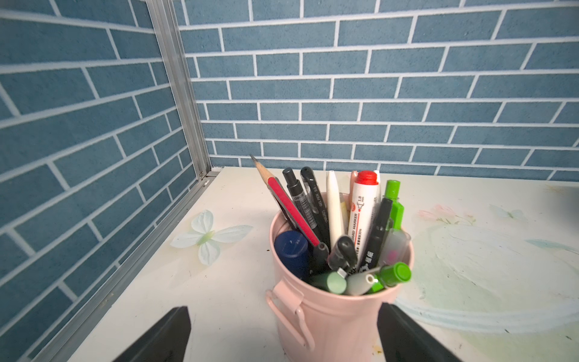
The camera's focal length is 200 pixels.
The sideways and vertical offset from the gripper's axis to the pink pen cup at <336, 337> is 34 mm to the right and 46 mm down.
